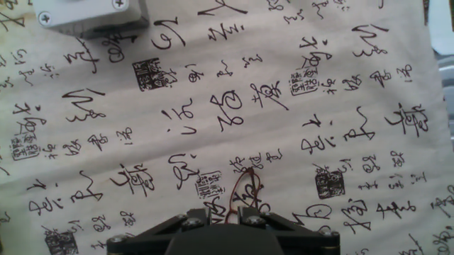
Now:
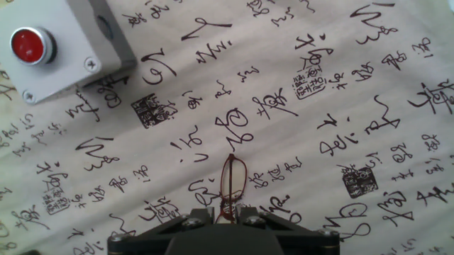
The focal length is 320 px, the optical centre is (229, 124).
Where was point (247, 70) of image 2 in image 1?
[251, 57]
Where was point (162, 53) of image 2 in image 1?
[176, 22]
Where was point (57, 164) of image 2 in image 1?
[38, 108]
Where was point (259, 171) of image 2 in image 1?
[241, 156]
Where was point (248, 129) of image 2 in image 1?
[240, 113]
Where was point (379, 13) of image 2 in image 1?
[374, 34]
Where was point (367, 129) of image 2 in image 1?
[346, 135]
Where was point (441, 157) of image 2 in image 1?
[403, 174]
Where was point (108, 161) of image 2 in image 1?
[93, 116]
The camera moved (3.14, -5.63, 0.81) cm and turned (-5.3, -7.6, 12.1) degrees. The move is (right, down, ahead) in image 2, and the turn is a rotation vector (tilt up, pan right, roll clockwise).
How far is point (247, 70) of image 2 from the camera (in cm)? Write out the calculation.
Same point in image 1: (251, 57)
Lens distortion: small
Without the rotation = (251, 57) rotated by (5.3, 7.6, -12.1) degrees = (277, 16)
Shift in y = 16 - 70 = -54 px
Pixels from centre = 16 - 124 = -108 px
Depth = (focal length * move down - pixels from centre * move ahead) / shift = (320 * (-5.63) - (-108) * 0.81) / (-54) = (-1801.6 - (-87.48)) / (-54) = -1714.12 / (-54) = 31.7 cm
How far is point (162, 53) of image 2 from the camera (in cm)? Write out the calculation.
Same point in image 1: (176, 22)
Lens distortion: small
Without the rotation = (176, 22) rotated by (5.3, 7.6, -12.1) degrees = (194, 0)
Shift in y = 0 - 53 = -53 px
Pixels from centre = 0 - 124 = -124 px
Depth = (focal length * move down - pixels from centre * move ahead) / shift = (320 * (-5.63) - (-124) * 0.81) / (-53) = (-1801.6 - (-100.44)) / (-53) = -1701.16 / (-53) = 32.1 cm
